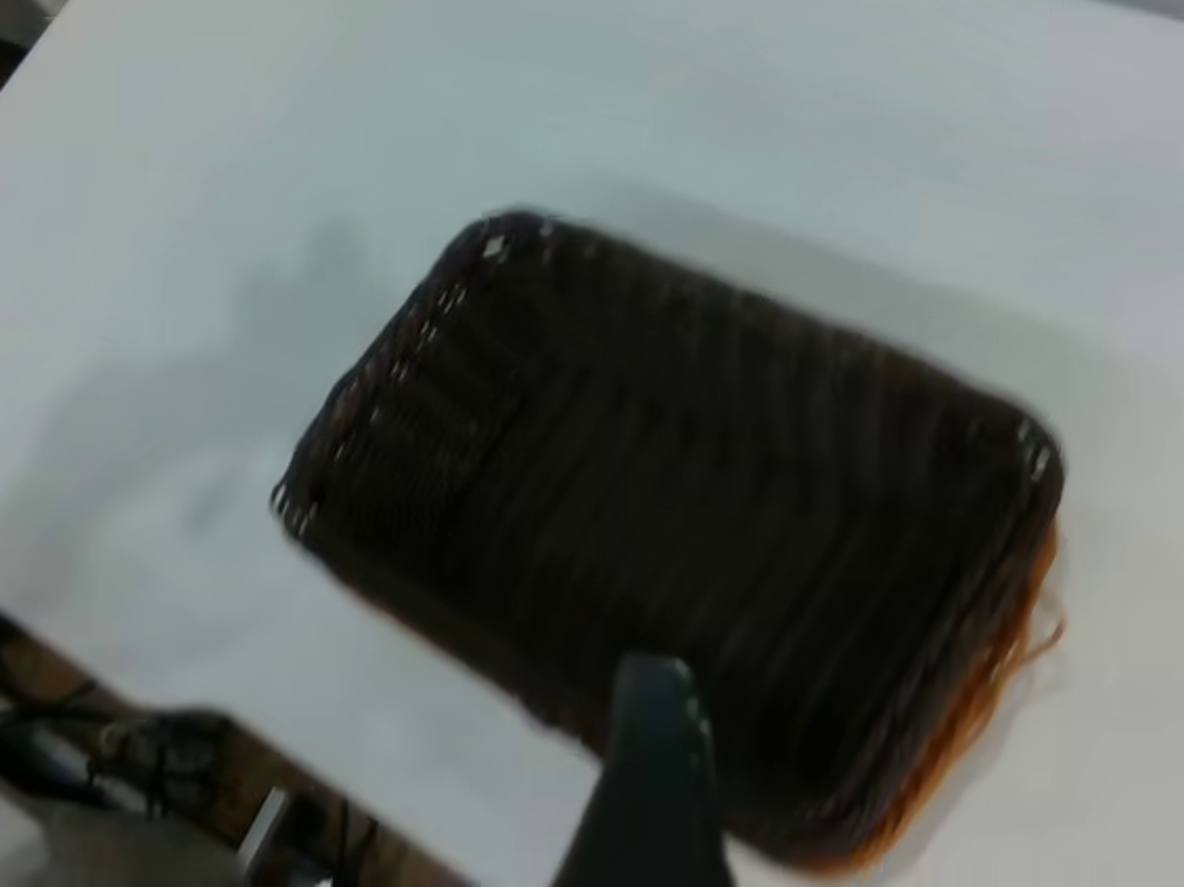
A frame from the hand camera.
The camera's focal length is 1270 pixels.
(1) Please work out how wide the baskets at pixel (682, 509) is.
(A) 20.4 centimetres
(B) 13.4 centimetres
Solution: (A)
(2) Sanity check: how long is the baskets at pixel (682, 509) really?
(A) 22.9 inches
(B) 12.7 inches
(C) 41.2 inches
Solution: (B)
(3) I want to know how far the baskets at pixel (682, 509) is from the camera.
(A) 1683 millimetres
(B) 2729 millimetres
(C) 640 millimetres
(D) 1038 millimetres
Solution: (C)
